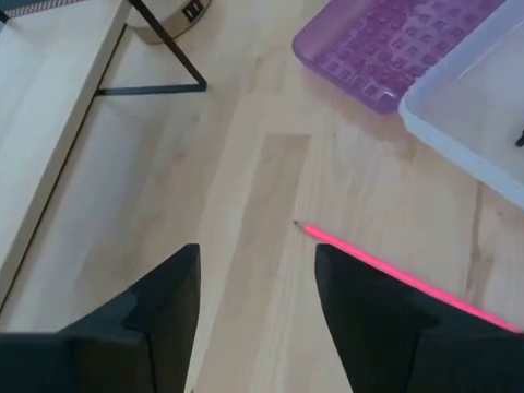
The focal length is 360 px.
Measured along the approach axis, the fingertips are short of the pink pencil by 7.3 inches.
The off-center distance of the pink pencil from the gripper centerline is 2.4 inches right.
